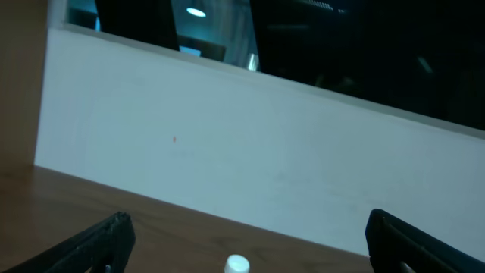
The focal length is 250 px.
How far across, left or right, is the white cap from the jaws? Report lengths in m. Digits only. Positive means right.
-0.007
Determine if the end effector, advanced 0.29 m along its pointing direction, would still be short of the white cap.
no
